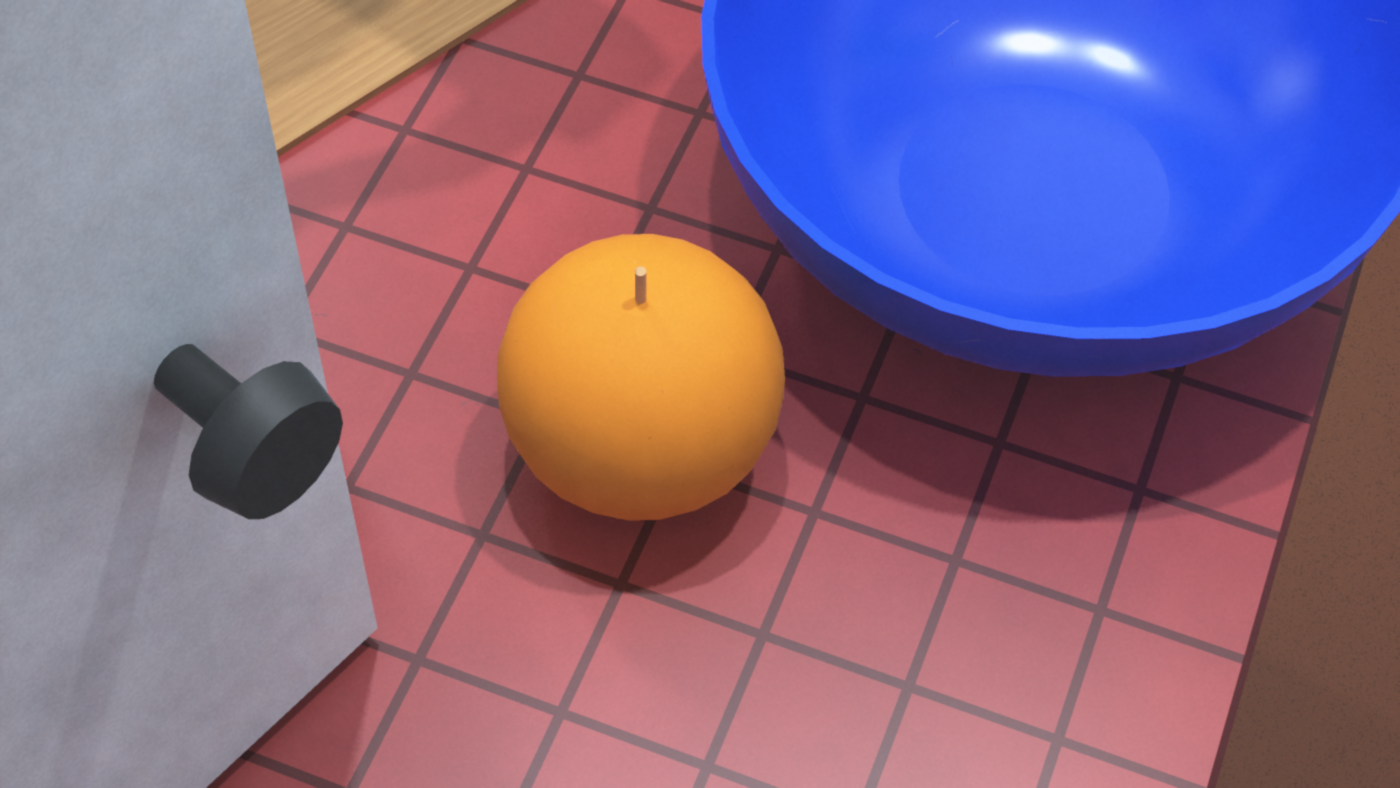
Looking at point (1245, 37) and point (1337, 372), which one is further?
point (1337, 372)

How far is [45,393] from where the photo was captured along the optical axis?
0.357 metres

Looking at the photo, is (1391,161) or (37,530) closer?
(37,530)

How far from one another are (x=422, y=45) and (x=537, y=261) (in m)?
0.079

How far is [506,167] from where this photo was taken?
0.590 metres

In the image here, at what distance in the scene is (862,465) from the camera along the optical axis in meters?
0.541

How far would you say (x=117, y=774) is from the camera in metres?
0.450

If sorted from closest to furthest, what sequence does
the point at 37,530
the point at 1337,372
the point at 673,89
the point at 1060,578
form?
1. the point at 37,530
2. the point at 1060,578
3. the point at 673,89
4. the point at 1337,372

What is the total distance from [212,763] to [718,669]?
0.114 m

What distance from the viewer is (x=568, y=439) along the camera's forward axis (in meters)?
0.491

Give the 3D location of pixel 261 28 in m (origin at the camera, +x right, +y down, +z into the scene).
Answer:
(-0.119, -0.100, 0.612)

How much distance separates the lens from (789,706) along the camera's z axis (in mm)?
505

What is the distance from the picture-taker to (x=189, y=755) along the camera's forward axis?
1.542 feet

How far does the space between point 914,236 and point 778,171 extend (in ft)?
0.133

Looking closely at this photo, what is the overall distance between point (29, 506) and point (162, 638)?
0.068 meters

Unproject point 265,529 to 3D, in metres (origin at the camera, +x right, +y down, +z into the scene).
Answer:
(-0.085, 0.027, 0.440)

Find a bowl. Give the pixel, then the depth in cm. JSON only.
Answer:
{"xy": [1065, 164], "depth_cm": 58.9}

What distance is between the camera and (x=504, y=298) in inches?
22.30
